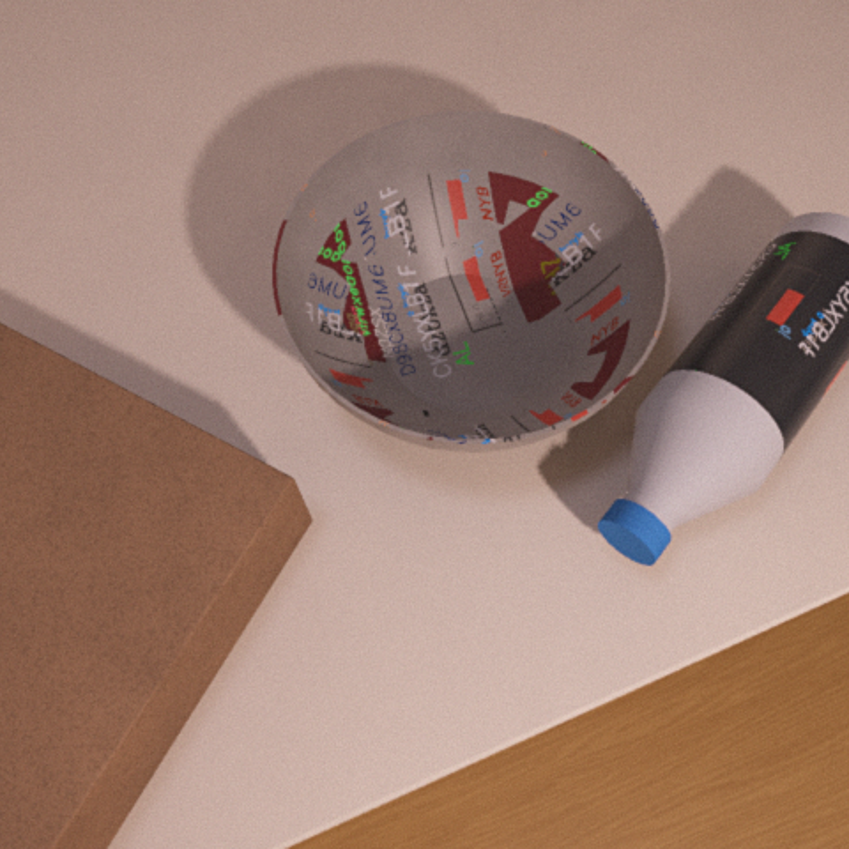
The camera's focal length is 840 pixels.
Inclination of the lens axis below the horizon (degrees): 66
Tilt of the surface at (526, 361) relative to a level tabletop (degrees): 0
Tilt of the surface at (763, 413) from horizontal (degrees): 25
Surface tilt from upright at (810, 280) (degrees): 83
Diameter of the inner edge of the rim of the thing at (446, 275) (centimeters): 17.5
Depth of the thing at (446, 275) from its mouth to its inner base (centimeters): 7.1
